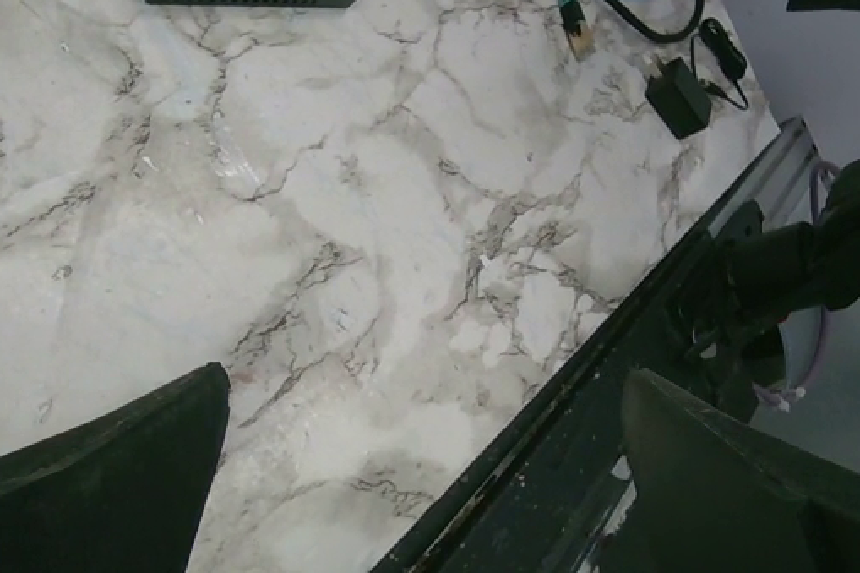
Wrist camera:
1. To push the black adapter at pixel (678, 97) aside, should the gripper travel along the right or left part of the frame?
Right.
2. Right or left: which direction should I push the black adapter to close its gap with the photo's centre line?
Left.
